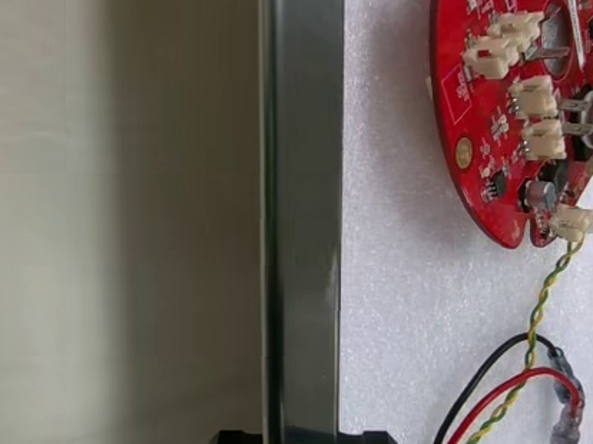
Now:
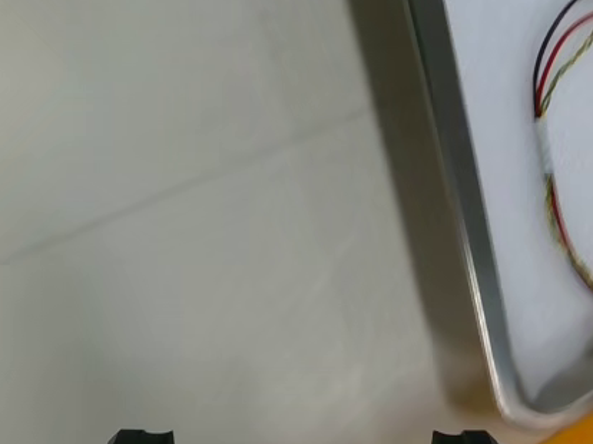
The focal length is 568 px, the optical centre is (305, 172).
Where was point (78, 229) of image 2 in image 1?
out of view
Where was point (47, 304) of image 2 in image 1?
out of view
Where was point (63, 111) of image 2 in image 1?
out of view
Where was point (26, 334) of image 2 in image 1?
out of view
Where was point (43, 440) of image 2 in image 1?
out of view
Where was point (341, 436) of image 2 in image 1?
out of view
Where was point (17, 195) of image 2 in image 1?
out of view
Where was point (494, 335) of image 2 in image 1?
out of view
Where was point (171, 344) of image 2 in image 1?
out of view
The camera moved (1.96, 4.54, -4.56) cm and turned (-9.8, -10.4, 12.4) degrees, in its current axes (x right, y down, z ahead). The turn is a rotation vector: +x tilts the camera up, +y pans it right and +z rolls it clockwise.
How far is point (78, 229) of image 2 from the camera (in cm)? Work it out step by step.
In image 1: out of view, so can't triangulate
Depth by eye ≈ 17.7 cm
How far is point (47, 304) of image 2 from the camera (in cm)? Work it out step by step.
In image 1: out of view, so can't triangulate
Depth by eye ≈ 17.8 cm
